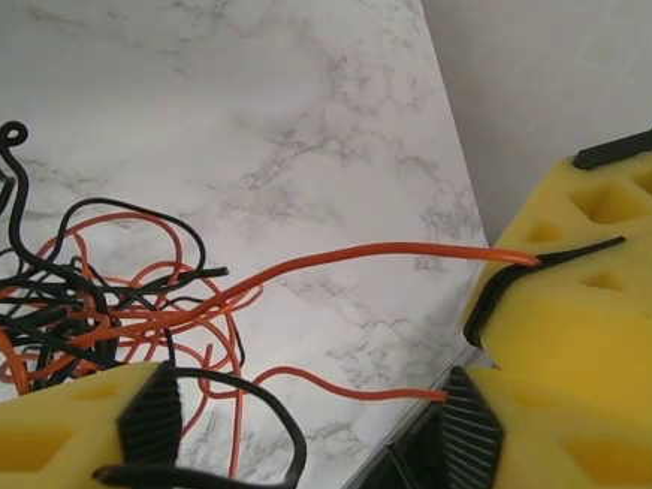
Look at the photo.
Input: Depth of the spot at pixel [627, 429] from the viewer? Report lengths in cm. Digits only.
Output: 7.3
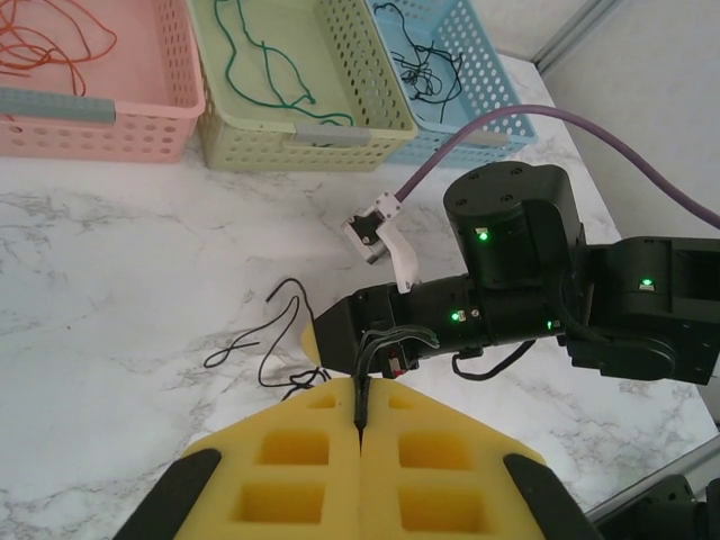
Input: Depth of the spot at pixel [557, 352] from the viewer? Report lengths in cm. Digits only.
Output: 53.6
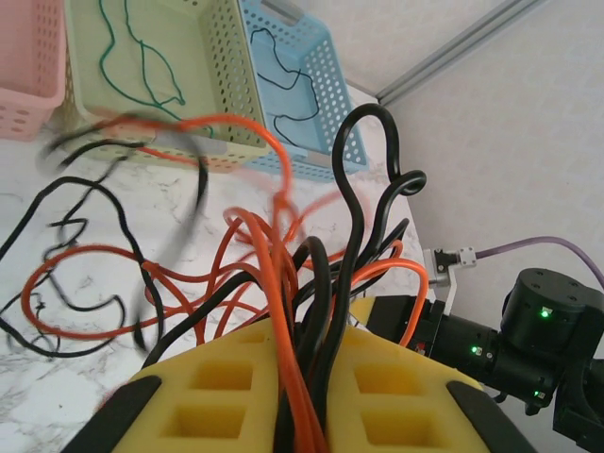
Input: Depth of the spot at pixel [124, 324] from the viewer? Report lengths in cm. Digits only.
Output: 34.6
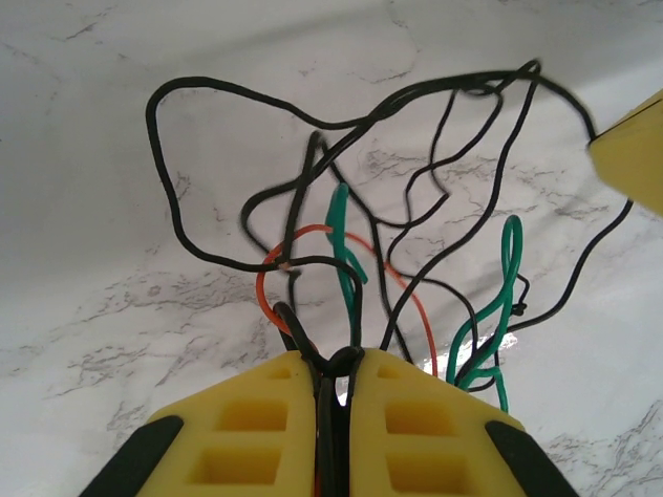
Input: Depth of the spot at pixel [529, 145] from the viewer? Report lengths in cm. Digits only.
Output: 19.3
